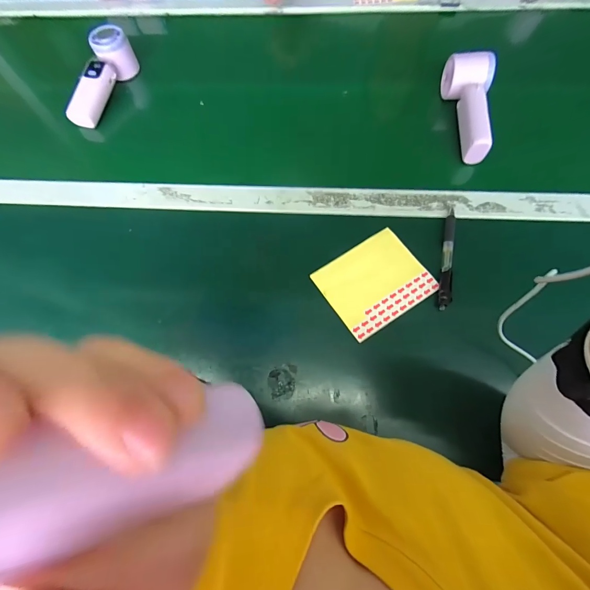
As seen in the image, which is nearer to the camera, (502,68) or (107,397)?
(107,397)

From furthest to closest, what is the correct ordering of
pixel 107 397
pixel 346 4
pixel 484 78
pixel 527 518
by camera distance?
pixel 346 4
pixel 484 78
pixel 527 518
pixel 107 397

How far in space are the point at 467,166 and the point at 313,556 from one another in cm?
48.4

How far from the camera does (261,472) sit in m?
0.217

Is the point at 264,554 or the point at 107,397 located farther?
the point at 264,554

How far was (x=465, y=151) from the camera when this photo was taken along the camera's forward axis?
0.428 m

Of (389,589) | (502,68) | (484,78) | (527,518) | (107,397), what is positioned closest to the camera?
(107,397)

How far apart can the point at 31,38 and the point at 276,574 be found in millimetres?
1233

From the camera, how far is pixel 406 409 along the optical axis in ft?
1.530

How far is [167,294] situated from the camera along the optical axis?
30.40 inches

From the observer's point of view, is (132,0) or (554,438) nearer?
(554,438)

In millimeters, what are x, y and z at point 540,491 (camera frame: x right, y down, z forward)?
(165, 132, 210)

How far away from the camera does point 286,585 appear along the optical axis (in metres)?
0.160

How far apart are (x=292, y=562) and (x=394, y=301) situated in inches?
10.60

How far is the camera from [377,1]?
22.86 inches

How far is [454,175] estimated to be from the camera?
18.31 inches

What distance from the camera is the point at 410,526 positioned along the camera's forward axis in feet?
0.616

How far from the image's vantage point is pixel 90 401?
64 mm

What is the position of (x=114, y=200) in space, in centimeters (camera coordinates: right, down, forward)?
(-25.2, -13.2, 43.6)

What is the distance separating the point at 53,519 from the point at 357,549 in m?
0.179

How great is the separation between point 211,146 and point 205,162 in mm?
31

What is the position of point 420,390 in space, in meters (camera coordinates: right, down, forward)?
(0.181, 0.137, 0.449)

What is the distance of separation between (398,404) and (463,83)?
0.474 m
